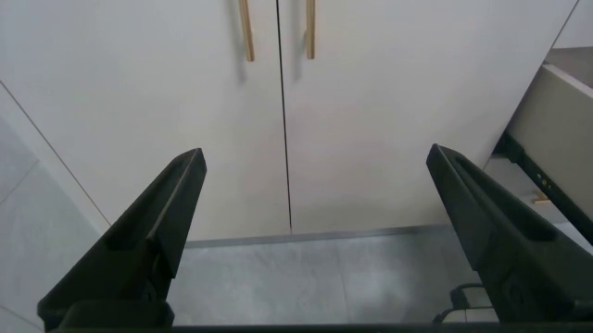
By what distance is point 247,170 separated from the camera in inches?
21.28

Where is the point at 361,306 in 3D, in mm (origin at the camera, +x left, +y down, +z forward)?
(-153, 309, 678)

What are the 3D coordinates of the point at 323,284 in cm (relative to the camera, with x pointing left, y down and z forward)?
(-7.1, 27.1, 71.3)

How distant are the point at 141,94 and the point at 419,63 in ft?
1.298

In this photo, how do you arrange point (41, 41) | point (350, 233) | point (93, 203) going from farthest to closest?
1. point (350, 233)
2. point (93, 203)
3. point (41, 41)

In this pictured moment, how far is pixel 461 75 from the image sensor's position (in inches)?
17.47

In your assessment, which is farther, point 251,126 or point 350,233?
point 350,233

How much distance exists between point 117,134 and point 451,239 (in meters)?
0.807

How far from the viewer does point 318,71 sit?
43.0 centimetres

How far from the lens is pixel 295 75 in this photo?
0.427 metres

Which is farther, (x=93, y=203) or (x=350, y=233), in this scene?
(x=350, y=233)

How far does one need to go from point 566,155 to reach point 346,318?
510 mm

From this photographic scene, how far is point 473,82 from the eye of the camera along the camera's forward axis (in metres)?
0.454

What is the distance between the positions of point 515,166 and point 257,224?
0.535 metres

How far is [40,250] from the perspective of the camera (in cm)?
50.2

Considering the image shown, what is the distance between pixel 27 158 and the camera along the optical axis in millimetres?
488

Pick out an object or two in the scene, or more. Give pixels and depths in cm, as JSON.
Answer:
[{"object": "cabinet doors", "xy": [372, 110], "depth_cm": 48.1}]

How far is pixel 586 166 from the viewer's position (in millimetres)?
427
